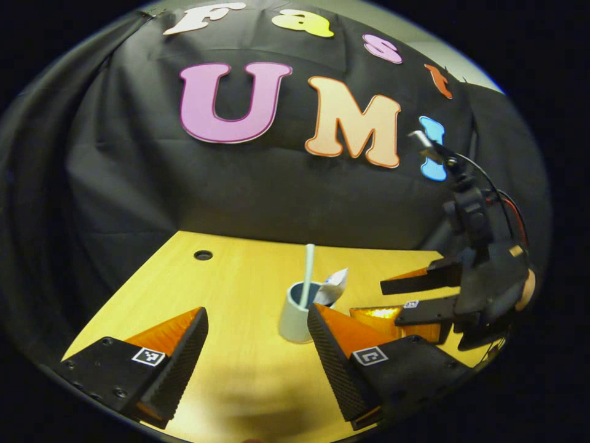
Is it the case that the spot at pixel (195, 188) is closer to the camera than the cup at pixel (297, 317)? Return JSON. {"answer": false}
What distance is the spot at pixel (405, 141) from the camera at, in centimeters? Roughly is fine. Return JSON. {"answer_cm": 56}
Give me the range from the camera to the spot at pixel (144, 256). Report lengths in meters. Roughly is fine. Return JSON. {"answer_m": 0.49}
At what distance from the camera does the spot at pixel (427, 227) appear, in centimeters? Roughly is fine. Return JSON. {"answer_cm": 74}
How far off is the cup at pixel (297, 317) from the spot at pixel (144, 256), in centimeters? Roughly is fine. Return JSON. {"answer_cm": 55}
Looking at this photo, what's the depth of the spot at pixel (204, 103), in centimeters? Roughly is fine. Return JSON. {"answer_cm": 39}
